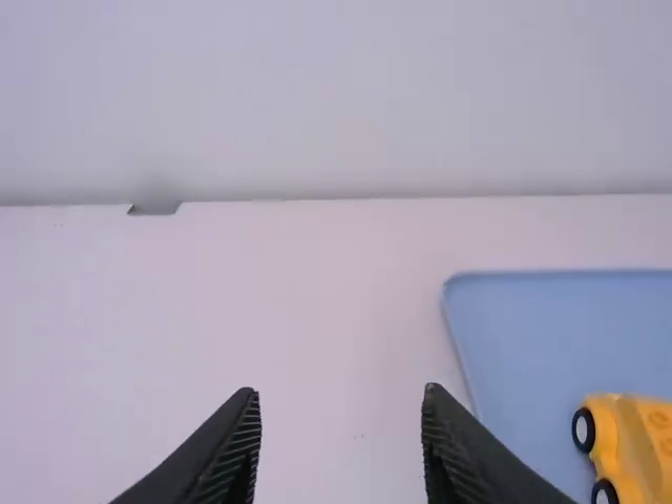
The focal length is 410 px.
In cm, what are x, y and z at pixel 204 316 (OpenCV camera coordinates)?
(-12.7, 5.7, 39.3)

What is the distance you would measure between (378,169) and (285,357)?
1.024 feet

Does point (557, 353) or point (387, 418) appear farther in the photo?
point (557, 353)

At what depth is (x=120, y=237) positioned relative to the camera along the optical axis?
50.0 centimetres

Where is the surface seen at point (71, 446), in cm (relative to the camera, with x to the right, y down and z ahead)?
(-19.0, 13.6, 29.2)

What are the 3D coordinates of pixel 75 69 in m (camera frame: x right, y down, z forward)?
(-0.312, -0.222, 0.484)

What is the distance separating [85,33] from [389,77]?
350 millimetres

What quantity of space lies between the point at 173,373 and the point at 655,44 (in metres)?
0.620

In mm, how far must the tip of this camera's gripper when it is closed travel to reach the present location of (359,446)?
221

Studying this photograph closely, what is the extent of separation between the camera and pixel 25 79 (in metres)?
0.491

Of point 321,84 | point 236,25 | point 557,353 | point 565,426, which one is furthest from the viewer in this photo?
point 321,84

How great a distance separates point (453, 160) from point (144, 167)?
42.1cm

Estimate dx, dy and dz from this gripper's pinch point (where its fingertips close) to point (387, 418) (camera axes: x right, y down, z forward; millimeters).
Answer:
(37, 86, 213)

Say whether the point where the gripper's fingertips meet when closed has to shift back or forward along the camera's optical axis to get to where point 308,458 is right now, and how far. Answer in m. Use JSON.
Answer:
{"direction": "forward", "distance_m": 0.190}

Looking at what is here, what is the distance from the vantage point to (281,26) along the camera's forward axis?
45.8cm

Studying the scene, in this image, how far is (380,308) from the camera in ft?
1.311

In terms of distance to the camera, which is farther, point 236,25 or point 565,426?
point 236,25

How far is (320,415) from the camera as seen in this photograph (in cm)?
31.1

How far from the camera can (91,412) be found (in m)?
0.314

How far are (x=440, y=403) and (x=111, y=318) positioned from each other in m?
0.391

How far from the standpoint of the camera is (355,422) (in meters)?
0.306

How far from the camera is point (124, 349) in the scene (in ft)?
1.187

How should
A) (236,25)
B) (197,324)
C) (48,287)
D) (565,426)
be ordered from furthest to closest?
(236,25), (48,287), (197,324), (565,426)

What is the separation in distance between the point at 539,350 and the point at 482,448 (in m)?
0.329

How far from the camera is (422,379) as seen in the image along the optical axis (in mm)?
334

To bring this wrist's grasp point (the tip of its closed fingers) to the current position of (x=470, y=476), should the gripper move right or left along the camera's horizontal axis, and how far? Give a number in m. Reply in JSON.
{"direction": "right", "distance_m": 0.019}

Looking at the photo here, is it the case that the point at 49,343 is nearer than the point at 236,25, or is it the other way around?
the point at 49,343
